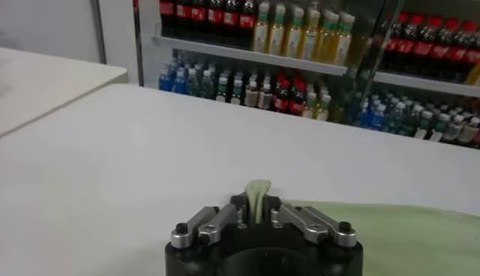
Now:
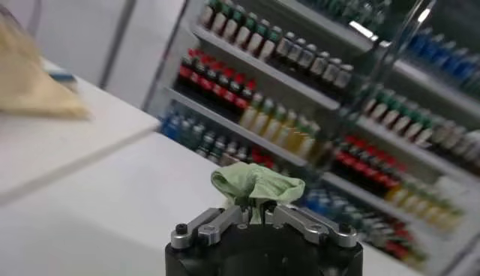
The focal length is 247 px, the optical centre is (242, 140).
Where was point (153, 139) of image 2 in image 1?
[107, 94]
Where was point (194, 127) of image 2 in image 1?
[204, 72]
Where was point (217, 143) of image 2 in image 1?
[236, 82]
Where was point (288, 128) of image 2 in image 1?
[313, 32]
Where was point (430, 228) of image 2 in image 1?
out of view
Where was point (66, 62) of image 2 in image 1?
[61, 53]
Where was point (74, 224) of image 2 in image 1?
out of view
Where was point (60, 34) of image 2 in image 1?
[40, 23]
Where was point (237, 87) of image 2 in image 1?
[235, 3]
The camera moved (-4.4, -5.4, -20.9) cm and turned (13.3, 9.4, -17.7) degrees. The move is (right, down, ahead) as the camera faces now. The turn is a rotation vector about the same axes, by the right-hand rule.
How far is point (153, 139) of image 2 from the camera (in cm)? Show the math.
Match in image 1: (107, 94)
Lens distortion: small
With the camera's turn undone = (107, 94) rotated by (-13.3, -9.4, 17.7) degrees = (69, 102)
Shift in x = 69 - 153 = -84 px
Pixels from centre = 69 - 242 = -173 px
Depth = (focal length * move right - pixels from centre * move ahead) / shift = (247 * (-4.4) - (-173) * (-20.9)) / (-84) = (-1086.8 - 3615.7) / (-84) = -4702.5 / (-84) = 56.0 cm
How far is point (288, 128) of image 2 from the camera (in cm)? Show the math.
Match in image 1: (313, 32)
Lens distortion: small
With the camera's turn undone = (313, 32) rotated by (-13.3, -9.4, 17.7) degrees = (286, 115)
Shift in y = 115 - 128 = -13 px
Pixels from centre = 115 - 140 = -25 px
Depth = (focal length * move down - pixels from centre * move ahead) / shift = (247 * (-5.4) - (-25) * (-20.9)) / (-13) = (-1333.8 - 522.5) / (-13) = -1856.3 / (-13) = 142.8 cm
